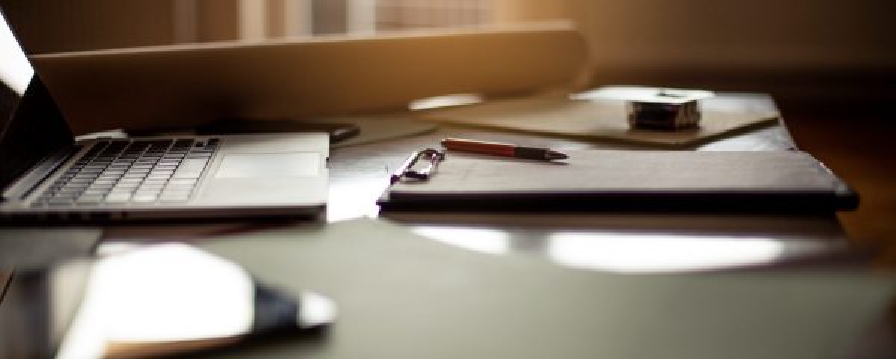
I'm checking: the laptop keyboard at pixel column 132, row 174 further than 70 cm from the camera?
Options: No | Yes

Yes

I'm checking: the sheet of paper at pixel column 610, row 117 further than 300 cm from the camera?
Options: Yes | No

No

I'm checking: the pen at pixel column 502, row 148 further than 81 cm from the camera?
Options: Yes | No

Yes

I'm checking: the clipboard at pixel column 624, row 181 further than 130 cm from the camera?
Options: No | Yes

No

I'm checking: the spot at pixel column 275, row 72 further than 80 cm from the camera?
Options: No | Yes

Yes

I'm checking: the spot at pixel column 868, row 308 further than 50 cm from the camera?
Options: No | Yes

Yes

